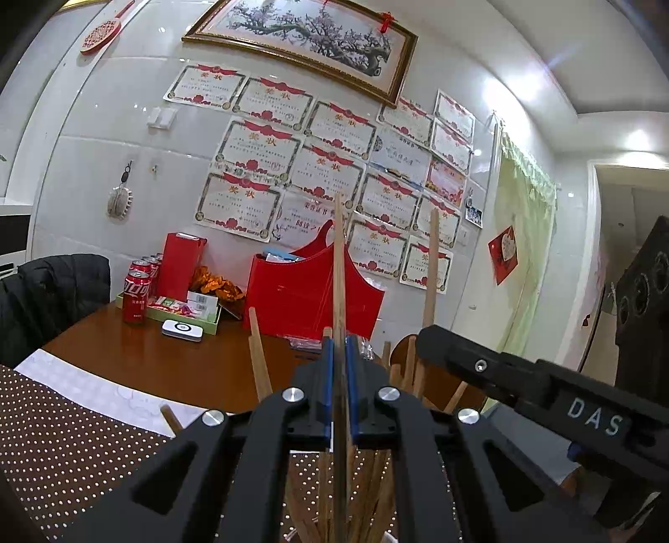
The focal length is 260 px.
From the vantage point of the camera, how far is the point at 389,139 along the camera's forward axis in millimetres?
923

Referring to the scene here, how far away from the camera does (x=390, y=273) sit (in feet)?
3.395

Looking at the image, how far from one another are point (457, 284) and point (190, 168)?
4.130 ft

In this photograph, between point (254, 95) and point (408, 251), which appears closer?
point (254, 95)

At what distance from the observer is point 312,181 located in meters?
0.862

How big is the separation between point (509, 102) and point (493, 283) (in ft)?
4.268

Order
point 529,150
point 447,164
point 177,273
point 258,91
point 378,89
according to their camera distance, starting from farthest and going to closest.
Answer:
point 529,150 → point 447,164 → point 378,89 → point 258,91 → point 177,273

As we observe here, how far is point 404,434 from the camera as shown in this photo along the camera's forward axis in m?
0.062

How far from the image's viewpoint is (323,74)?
2.528 ft

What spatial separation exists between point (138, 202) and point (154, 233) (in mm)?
131

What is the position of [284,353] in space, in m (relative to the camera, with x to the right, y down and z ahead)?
(-0.129, 0.186, 0.621)

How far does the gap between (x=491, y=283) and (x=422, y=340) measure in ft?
5.265

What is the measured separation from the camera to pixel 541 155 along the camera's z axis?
133.7cm

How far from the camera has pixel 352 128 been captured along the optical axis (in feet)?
2.844

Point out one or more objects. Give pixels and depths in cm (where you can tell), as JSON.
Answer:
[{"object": "black jacket", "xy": [50, 293]}, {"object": "green tray", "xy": [201, 318], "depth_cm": 59.8}, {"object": "wooden chopstick", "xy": [339, 267]}]

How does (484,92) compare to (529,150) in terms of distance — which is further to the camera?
(529,150)

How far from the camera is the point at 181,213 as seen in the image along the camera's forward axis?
72.9 cm

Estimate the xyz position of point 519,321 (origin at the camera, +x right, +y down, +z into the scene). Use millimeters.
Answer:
(1378, 315, 1563)
